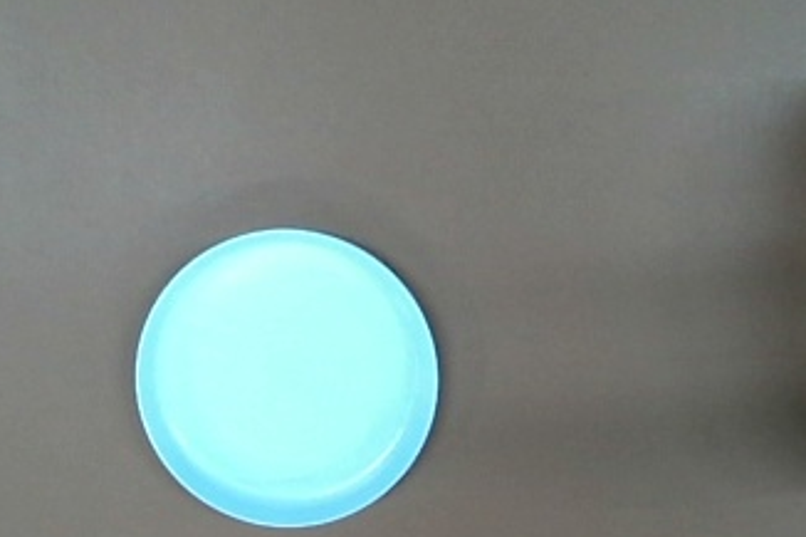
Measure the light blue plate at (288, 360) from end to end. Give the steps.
True size ≈ 18.7 cm
Edge pixels: (137, 378), (438, 378)
Apparent size = 438 - 137 = 301 px
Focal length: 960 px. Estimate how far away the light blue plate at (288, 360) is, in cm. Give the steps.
Distance from the camera = focal length · true size / apparent size = 960 · 18.7 / 301 = 59.6 cm
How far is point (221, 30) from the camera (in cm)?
57.0
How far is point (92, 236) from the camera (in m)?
0.59
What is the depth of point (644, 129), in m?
0.58
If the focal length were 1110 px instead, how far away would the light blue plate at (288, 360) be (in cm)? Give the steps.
Distance from the camera = focal length · true size / apparent size = 1110 · 18.7 / 301 = 69.0 cm
